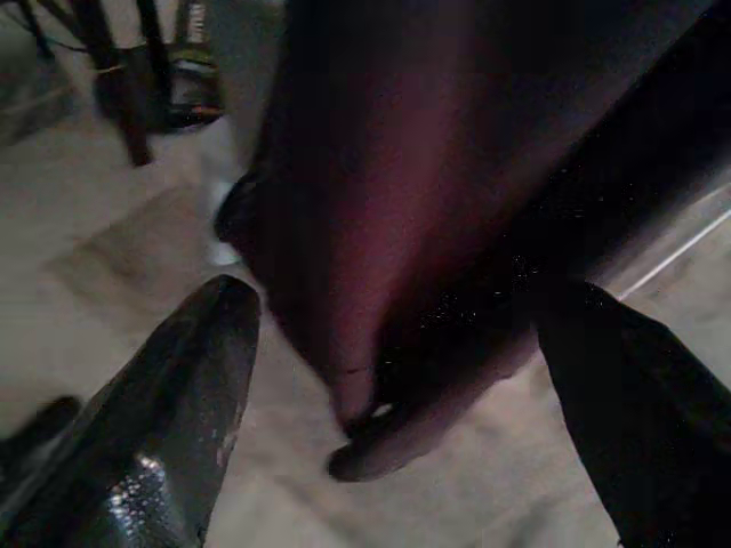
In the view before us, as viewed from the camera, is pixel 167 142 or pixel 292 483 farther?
pixel 167 142

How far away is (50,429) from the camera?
2.335ft

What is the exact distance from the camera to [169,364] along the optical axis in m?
0.064

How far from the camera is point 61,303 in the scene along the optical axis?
81.5 cm

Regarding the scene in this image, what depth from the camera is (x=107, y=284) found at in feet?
2.733

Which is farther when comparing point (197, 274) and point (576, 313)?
point (197, 274)

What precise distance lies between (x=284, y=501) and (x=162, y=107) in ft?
2.650

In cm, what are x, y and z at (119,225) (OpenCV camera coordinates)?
(-46.7, -8.3, 87.3)

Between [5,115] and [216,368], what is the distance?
1.162m

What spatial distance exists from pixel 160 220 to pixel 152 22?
393mm

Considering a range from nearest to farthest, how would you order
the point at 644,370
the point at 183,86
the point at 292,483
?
the point at 644,370 → the point at 292,483 → the point at 183,86

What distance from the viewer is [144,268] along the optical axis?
0.849 meters

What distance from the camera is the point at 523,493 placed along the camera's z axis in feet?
2.461

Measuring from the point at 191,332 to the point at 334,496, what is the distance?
0.710 metres

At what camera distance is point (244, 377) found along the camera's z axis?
0.297ft

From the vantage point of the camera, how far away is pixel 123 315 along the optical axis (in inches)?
32.17

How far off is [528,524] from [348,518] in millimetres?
287

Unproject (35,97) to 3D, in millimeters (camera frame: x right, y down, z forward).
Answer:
(-692, -361, 967)

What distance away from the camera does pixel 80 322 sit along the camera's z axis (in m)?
0.807

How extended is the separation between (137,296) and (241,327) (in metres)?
0.841

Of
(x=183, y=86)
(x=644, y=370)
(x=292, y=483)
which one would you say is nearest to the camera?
(x=644, y=370)

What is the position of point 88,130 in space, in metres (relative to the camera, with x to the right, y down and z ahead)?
(-0.574, -0.287, 0.952)
